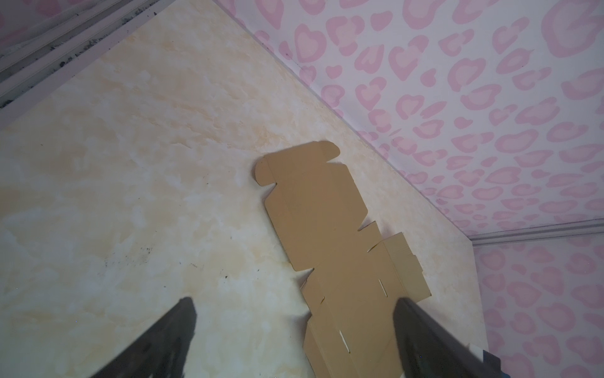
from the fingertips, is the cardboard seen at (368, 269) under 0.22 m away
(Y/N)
N
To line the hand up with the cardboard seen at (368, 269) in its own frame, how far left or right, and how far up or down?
0.156 m right; 0.246 m down
